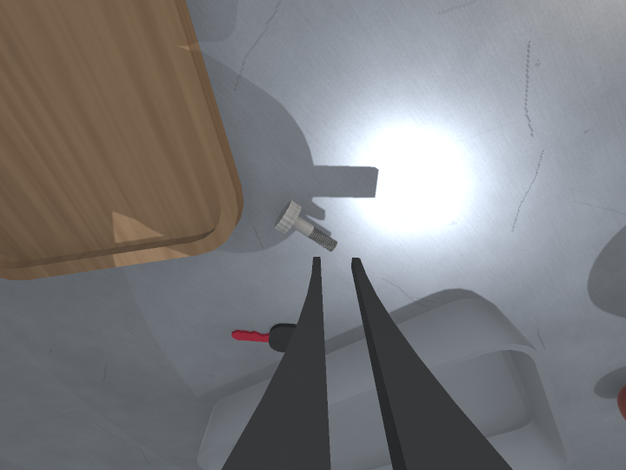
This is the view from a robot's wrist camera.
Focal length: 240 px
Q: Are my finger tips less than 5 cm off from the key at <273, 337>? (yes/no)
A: No
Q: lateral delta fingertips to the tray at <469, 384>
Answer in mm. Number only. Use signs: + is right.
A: 101
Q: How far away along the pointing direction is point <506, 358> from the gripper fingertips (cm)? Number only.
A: 2.2
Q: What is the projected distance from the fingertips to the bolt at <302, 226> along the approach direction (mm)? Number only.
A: 19
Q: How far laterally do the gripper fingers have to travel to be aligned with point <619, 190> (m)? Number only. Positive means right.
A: 0.130
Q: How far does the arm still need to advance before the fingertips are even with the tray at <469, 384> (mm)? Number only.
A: 21
